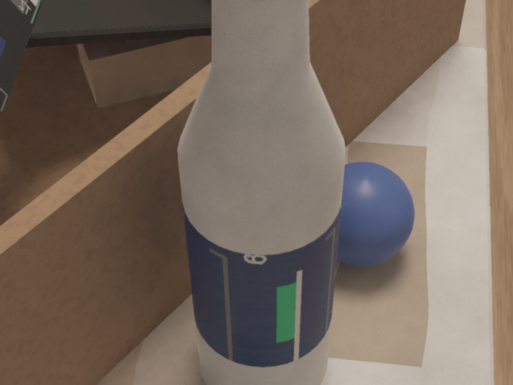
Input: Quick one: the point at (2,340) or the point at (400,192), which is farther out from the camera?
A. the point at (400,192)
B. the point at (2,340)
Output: A.
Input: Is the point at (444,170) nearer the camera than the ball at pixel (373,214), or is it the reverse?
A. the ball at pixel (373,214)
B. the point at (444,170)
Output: A.
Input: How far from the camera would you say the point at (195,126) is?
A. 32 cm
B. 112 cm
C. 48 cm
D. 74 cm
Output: A.
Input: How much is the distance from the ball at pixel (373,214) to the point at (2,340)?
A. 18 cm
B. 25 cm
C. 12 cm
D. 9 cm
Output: A.
